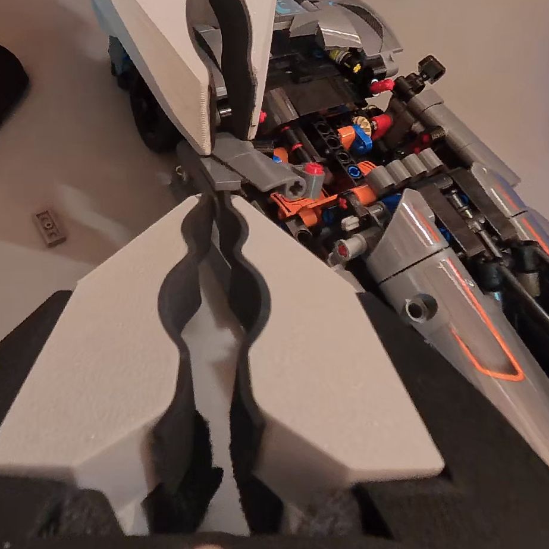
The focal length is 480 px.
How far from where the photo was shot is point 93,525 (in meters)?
0.056

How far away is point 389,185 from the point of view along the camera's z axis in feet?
0.559

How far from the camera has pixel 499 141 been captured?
300 mm

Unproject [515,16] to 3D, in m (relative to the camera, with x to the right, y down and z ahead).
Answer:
(0.173, -0.193, 0.368)

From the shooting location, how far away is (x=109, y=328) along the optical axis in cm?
8.3

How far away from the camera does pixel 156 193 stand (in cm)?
21.4

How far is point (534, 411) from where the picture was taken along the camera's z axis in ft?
0.467

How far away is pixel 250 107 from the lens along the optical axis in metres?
0.158

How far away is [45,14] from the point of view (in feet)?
0.775

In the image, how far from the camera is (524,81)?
335 millimetres
